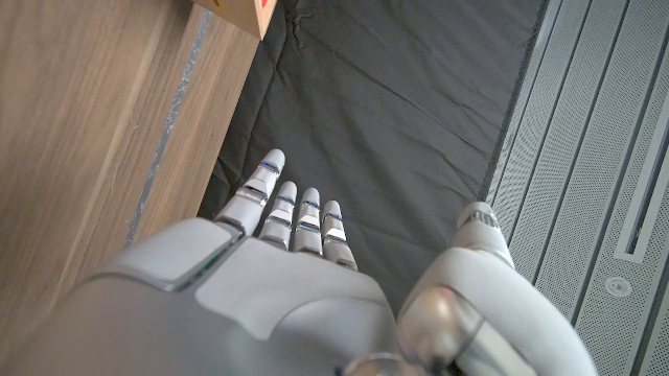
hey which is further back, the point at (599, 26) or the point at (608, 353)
The point at (599, 26)

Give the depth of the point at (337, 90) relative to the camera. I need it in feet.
2.1 feet

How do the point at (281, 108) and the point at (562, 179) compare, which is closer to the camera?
The point at (281, 108)

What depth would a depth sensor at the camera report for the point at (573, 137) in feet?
4.3 feet

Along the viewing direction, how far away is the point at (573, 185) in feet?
4.1 feet

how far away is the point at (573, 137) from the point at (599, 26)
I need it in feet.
2.1 feet

